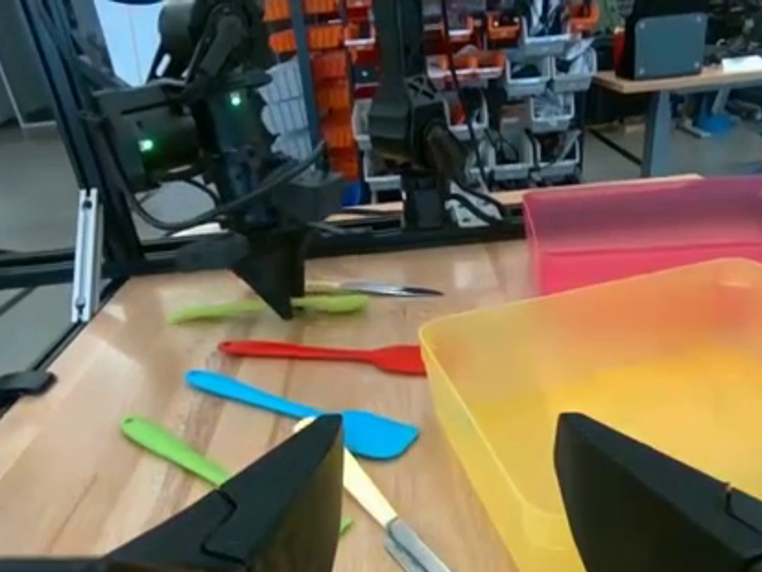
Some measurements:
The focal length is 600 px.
### Would you say the green spatula near column 142, row 432 is left or right of the gripper?
left

### Forward gap along the tool axis between gripper tips and the blue spatula near column 377, row 436? A rough figure will do.
25 centimetres

### Which way should I jog the tool to line it up with the blue spatula near column 377, row 436, left or right?
left

### How far does the hand have to reach forward to get level with the green spatula near column 142, row 432? A rough figure will do.
28 centimetres

